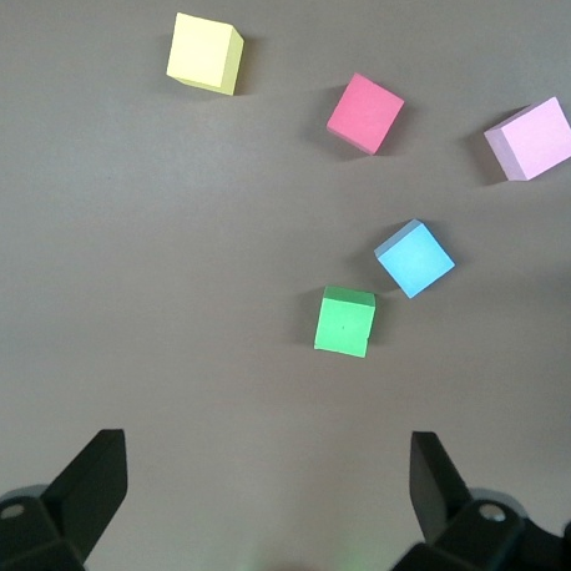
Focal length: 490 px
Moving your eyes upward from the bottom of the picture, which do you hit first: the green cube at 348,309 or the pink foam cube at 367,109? the green cube
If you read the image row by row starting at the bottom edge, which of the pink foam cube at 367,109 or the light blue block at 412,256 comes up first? the light blue block
